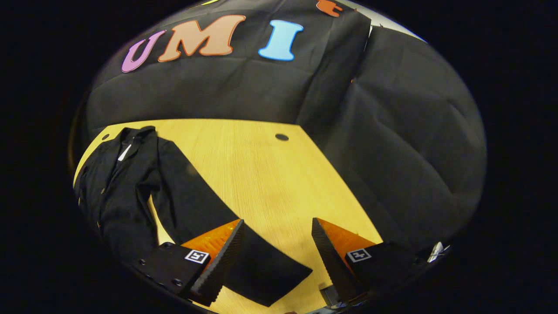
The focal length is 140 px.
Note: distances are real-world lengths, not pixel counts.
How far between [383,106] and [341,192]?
600 millimetres

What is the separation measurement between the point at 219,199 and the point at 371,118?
0.804m

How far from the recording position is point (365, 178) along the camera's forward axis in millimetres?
711

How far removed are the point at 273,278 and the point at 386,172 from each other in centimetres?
73.1

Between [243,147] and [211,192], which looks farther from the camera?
[243,147]

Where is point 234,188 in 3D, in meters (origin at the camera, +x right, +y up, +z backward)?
(-0.086, -0.040, -0.285)

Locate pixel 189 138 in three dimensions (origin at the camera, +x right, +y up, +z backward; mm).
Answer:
(-292, 125, -413)

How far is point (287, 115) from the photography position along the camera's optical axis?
0.726 metres

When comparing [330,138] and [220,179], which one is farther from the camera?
[330,138]

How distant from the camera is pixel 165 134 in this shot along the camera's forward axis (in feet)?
1.302

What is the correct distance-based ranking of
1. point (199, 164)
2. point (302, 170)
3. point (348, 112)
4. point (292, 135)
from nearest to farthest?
1. point (199, 164)
2. point (302, 170)
3. point (292, 135)
4. point (348, 112)

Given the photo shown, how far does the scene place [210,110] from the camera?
0.603 metres

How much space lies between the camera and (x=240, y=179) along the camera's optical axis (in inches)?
12.24

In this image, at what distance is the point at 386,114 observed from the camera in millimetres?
512

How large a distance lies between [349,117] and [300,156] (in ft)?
1.795

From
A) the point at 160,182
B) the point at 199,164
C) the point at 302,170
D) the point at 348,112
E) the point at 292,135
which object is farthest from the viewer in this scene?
the point at 348,112

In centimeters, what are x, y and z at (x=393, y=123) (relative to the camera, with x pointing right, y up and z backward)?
(57.4, 26.5, -48.9)

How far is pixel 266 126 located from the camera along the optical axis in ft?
2.024

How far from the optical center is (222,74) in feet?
1.579

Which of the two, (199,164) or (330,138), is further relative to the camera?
(330,138)

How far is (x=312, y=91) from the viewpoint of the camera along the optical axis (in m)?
0.635

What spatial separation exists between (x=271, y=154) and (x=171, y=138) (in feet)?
1.194

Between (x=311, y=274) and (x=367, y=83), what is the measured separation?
0.944 meters
